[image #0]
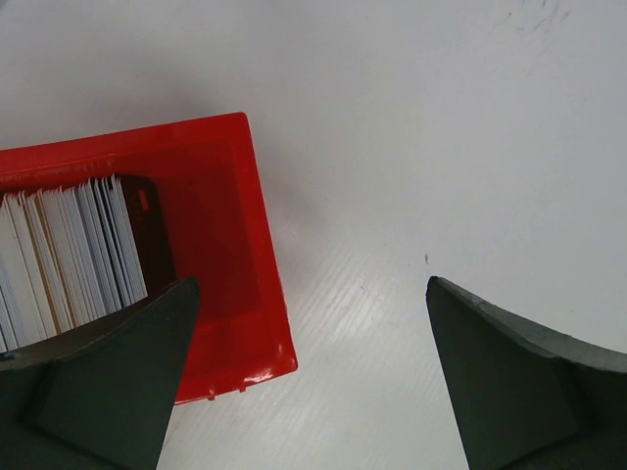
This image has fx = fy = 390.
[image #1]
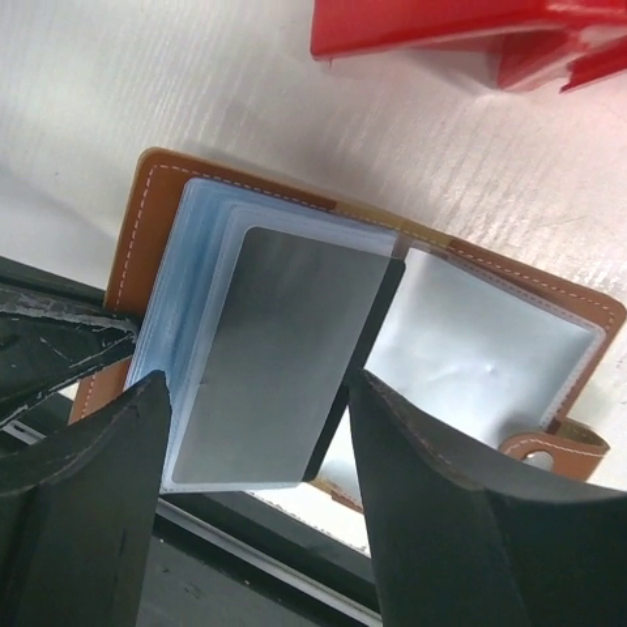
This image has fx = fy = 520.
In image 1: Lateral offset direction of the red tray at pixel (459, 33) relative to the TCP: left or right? To reach the red tray at pixel (459, 33), the hand has to go right.
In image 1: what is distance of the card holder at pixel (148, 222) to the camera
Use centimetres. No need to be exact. The card holder at pixel (148, 222) lies at roughly 15 centimeters from the camera.
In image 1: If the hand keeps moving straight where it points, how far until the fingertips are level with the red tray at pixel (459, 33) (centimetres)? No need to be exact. Along the gripper's pointing direction, the red tray at pixel (459, 33) lies ahead of the fingertips by 3 centimeters.
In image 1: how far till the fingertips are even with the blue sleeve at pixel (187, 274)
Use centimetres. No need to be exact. In the gripper's forward direction, the gap from the tips to the blue sleeve at pixel (187, 274) measures 2 centimeters.
